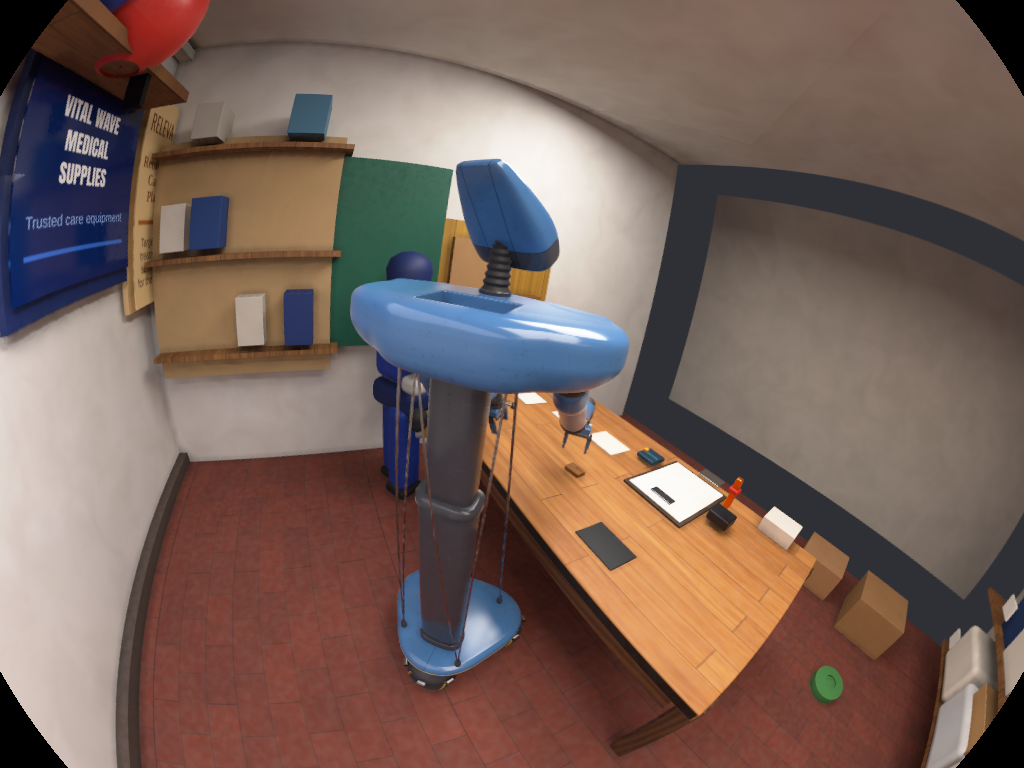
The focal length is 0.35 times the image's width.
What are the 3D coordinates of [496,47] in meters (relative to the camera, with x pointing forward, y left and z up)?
(1.533, 0.099, 2.150)

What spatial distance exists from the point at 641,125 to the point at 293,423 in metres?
3.832

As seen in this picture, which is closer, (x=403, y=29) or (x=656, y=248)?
(x=403, y=29)

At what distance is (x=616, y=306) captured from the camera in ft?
11.235

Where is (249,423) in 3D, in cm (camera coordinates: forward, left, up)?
(215.1, 198.2, -29.8)

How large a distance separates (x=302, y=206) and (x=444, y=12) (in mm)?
1413

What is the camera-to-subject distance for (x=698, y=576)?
106.1 cm

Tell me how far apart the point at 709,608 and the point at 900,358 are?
369.2cm

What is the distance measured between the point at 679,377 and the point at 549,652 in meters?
4.369

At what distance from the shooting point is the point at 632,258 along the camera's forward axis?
10.745 ft

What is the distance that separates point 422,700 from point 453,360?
149.8 centimetres

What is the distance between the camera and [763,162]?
2193 millimetres

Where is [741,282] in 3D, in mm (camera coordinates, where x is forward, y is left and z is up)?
(3801, -2982, 1319)

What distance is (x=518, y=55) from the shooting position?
161.6 centimetres

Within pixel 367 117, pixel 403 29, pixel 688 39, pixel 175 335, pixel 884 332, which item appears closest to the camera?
pixel 688 39

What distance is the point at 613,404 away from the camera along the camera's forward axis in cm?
402.0

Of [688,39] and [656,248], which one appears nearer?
[688,39]

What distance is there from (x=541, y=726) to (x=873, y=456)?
409.6cm

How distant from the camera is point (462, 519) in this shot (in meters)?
0.821

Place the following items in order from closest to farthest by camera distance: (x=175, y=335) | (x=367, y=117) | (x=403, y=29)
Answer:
(x=403, y=29)
(x=175, y=335)
(x=367, y=117)

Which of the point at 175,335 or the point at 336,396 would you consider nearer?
the point at 175,335

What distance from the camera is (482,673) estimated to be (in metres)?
1.239

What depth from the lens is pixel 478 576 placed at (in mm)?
1798
